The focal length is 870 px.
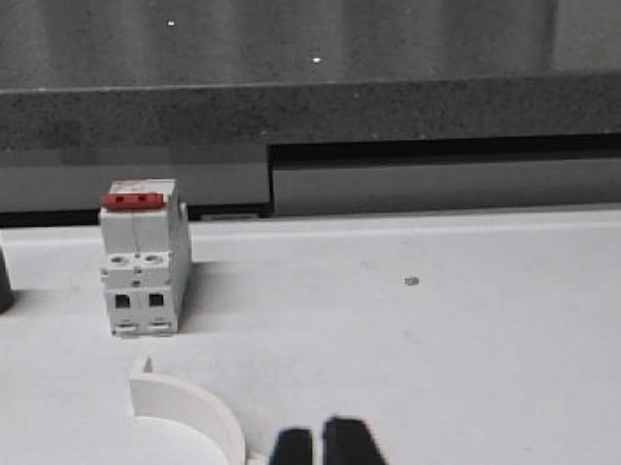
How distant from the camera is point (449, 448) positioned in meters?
0.38

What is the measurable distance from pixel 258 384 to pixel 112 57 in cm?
27.0

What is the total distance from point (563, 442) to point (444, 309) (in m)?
0.12

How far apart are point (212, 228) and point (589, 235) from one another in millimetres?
242

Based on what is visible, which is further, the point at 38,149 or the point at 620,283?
the point at 38,149

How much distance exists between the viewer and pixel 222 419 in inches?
14.89

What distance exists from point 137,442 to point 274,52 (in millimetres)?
295

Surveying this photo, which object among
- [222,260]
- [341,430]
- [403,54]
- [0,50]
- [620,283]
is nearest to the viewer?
[341,430]

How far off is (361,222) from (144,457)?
242mm

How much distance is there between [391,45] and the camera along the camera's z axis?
23.47 inches

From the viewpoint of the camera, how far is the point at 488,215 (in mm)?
577

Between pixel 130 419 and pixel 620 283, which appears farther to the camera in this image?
pixel 620 283

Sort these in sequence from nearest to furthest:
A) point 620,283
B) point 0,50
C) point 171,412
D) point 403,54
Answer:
point 171,412 < point 620,283 < point 403,54 < point 0,50

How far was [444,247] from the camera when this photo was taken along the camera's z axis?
0.54 m

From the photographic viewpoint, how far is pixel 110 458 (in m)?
0.38

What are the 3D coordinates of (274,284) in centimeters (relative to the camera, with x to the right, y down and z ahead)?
(-2.1, 3.1, 51.0)

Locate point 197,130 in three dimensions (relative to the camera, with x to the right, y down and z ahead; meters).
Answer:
(-0.070, -0.063, 0.542)

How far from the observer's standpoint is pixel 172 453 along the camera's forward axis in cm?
38.6

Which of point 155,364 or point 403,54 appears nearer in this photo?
point 155,364

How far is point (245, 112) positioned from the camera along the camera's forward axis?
0.54 metres

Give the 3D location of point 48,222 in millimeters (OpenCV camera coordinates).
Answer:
(-177, -6, 594)

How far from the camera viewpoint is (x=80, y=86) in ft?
1.75

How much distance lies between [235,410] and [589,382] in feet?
0.56
